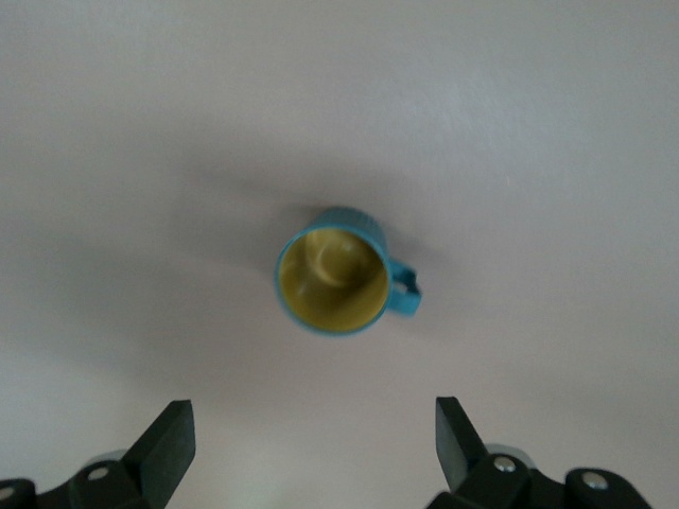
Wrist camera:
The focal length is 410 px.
Q: Please determine how far apart pixel (22, 150) and the cup at pixel (334, 283) are. Use mm. Roughly is fine.
A: Approximately 309 millimeters.
Q: Which object lies further away from the lens, pixel (510, 21) or pixel (532, 444)?
A: Pixel (532, 444).
Q: please estimate depth for pixel (528, 209)
Use mm. Roughly is fine.
A: Approximately 336 millimeters.
